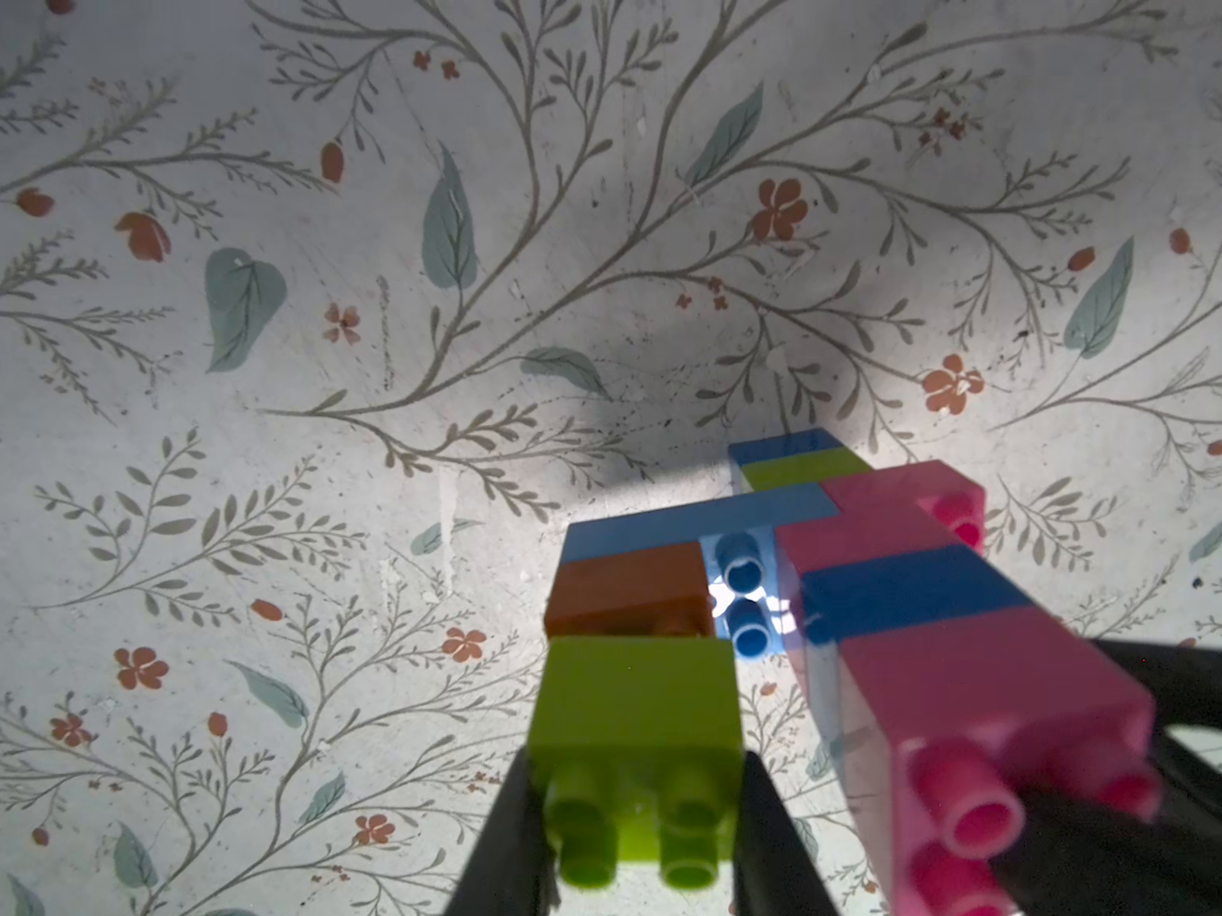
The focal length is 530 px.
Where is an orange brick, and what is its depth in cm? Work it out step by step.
Location: (632, 592)
Edge pixels: (551, 590), (707, 590)
Apparent span = 707 - 551 = 156 px
Actual span ~ 3.1 cm
Distance from the camera = focal length * actual span / apparent span = 530 * 3.1 / 156 = 10.5 cm
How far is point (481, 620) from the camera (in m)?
0.181
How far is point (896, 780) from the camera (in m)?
0.065
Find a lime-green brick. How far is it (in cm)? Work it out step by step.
Location: (637, 755)
Edge pixels: (530, 760), (742, 764)
Apparent span = sqrt((742 - 530)**2 + (764 - 760)**2) = 212 px
Actual span ~ 3.0 cm
Distance from the camera = focal length * actual span / apparent span = 530 * 3.0 / 212 = 7.5 cm
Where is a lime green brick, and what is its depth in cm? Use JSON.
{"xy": [812, 467], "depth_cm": 14.3}
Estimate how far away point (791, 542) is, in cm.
10.9
